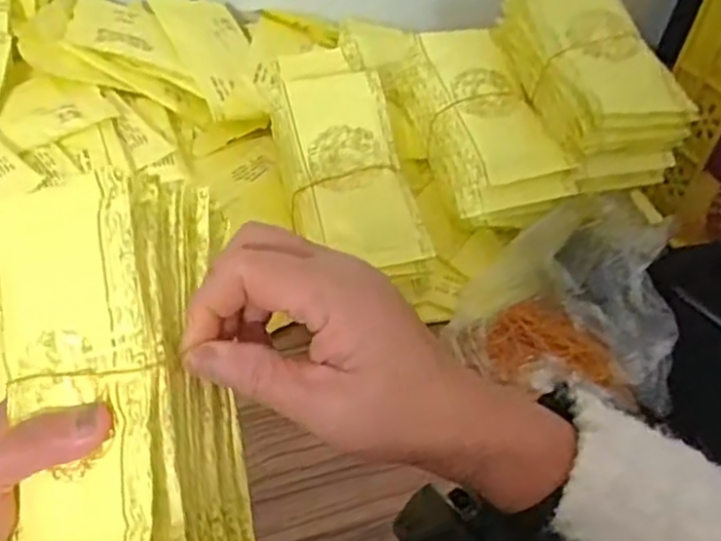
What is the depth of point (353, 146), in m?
0.53
